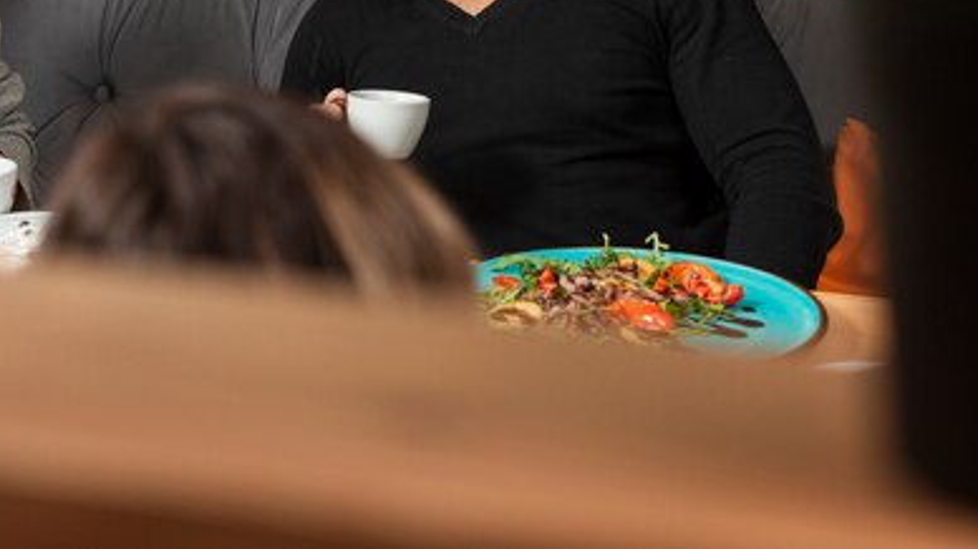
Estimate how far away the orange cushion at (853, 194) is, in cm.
282.8
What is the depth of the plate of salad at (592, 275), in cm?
183.0
